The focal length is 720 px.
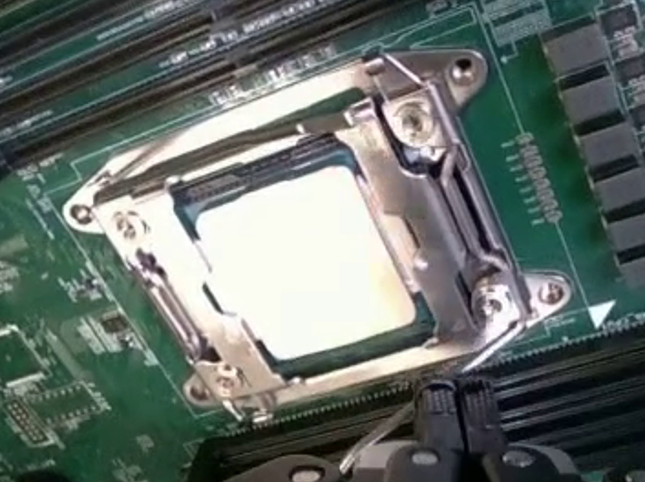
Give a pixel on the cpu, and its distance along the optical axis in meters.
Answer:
(304, 271), 0.163 meters

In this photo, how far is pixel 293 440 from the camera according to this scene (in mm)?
197

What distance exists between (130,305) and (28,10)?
0.07 meters

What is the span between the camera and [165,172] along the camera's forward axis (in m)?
0.16

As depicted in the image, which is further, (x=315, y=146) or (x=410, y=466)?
(x=315, y=146)

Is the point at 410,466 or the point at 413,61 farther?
the point at 413,61

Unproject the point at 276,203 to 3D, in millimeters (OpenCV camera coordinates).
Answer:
(-9, -8, 156)

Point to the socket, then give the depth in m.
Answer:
(426, 125), 0.142 m

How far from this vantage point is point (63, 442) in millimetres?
217

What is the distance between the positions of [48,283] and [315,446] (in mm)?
80

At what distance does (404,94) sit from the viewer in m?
0.14

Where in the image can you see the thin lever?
(377,435)

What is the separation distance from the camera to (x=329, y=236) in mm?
157

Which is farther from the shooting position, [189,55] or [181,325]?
[181,325]

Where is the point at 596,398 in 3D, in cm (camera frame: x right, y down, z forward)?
(6.7, 3.8, 17.2)

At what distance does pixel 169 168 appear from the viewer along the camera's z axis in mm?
160

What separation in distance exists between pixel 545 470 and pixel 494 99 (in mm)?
73

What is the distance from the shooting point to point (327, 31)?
139 millimetres

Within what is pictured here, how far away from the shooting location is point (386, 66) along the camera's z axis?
0.14 m

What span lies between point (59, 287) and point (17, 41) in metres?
0.06
